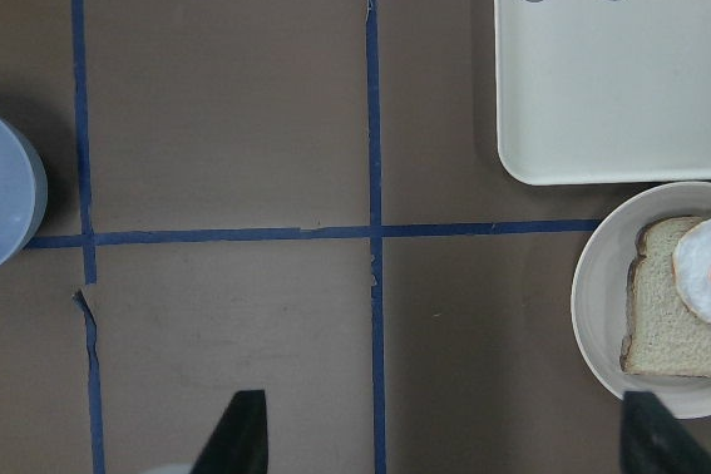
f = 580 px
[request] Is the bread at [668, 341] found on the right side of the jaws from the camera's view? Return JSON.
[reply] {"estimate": true}
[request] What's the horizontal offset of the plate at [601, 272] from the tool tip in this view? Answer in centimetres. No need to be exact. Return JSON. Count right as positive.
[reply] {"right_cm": 16}
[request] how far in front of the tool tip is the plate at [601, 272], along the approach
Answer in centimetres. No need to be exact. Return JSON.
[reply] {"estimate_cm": 34}
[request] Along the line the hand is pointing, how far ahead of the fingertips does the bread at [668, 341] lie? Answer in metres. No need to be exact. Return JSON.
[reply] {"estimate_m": 0.32}
